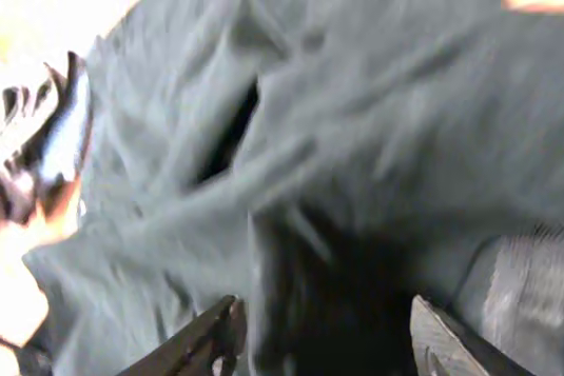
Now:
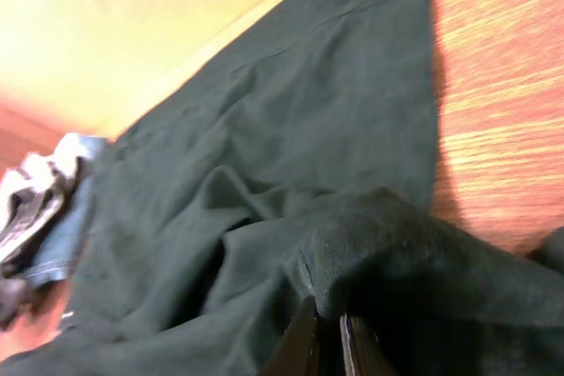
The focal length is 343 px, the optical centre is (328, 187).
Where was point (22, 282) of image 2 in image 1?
[31, 180]
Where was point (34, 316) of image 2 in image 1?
[47, 216]
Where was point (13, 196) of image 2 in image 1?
[7, 91]
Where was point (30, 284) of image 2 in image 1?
[39, 182]
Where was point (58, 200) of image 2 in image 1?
[55, 96]
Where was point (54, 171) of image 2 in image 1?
[45, 65]
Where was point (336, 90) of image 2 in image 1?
out of view
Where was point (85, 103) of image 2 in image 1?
out of view
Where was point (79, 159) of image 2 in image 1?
[71, 53]
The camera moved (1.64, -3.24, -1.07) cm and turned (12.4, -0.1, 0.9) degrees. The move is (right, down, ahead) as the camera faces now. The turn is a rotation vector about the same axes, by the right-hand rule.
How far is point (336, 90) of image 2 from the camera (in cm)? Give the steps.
Match in image 1: out of view, so can't triangulate
Estimated depth ≈ 23.2 cm
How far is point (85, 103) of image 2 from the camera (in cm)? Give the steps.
Match in image 1: out of view, so can't triangulate
Estimated depth ≈ 66.9 cm
